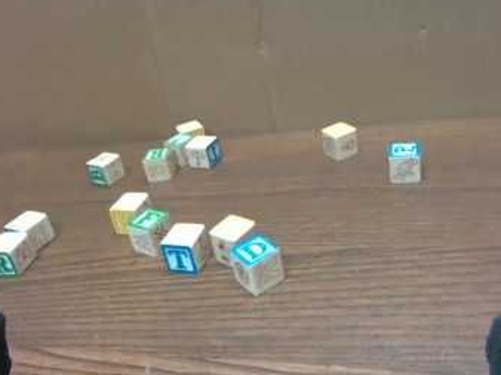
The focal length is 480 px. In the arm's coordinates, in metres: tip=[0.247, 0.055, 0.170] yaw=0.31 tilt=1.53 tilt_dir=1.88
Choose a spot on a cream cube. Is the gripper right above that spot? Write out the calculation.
Cream cube: at (236, 226)
Going straight down, the gripper lands: below the picture
Offset right in the picture ≈ -0.048 m
Offset up in the picture ≈ 0.269 m
Picture right, in the arm's axes = (cos(yaw), sin(yaw)) = (cos(0.31), sin(0.31)) = (0.952, 0.305)
Picture up, in the arm's axes = (-sin(yaw), cos(yaw)) = (-0.305, 0.952)
Move = offset right × picture right + offset up × picture up = -0.048 × (0.952, 0.305) + 0.269 × (-0.305, 0.952) = (-0.128, 0.241) m
Goal = tip + move = (0.247, 0.055) + (-0.128, 0.241) = (0.119, 0.296) m
Length of the move = √((-0.128)² + 0.241²) = 0.273 m
Lined up (within 0.02 m)? 0.273 ≥ 0.02, so no
